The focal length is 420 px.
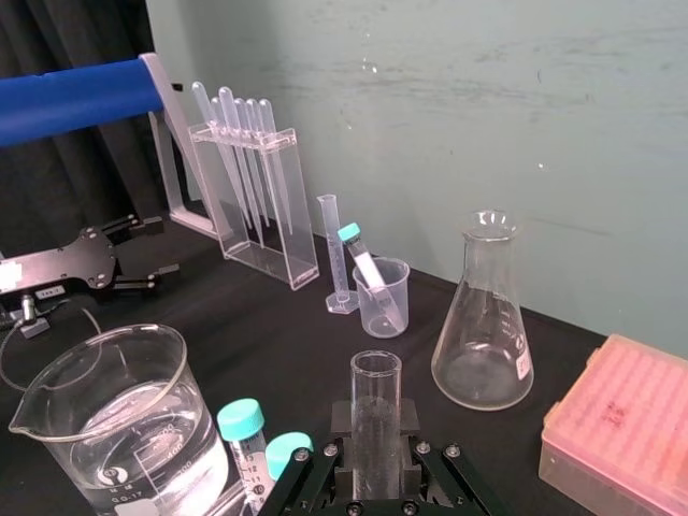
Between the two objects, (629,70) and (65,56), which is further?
(65,56)

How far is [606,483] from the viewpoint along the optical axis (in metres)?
0.248

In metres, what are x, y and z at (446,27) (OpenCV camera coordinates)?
(0.152, -0.367, 0.649)

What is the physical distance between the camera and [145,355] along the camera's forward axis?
0.296m

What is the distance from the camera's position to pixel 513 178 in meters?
0.680

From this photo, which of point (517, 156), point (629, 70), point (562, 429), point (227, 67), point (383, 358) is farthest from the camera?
point (227, 67)

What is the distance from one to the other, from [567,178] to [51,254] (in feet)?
2.144

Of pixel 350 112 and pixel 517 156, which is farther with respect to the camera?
pixel 350 112

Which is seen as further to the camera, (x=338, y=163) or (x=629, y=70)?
(x=338, y=163)

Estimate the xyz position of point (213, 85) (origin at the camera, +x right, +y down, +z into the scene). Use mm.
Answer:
(-392, -521, 1221)

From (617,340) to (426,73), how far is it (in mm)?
549

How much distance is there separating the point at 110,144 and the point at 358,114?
0.530 meters

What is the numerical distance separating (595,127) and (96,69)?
66.8cm

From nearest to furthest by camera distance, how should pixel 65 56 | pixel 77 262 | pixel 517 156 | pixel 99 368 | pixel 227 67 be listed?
pixel 99 368 < pixel 77 262 < pixel 517 156 < pixel 65 56 < pixel 227 67

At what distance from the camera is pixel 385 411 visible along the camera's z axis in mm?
145

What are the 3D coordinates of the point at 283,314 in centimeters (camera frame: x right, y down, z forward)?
(-7.7, 5.9, 50.1)

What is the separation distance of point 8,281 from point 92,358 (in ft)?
0.530

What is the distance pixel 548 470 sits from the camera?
280 mm

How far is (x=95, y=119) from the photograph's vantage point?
1.832ft

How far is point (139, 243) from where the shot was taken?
0.732 metres

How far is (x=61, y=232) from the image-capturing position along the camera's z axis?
1.075m

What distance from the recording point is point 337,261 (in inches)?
18.51

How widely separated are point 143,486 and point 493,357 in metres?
0.255
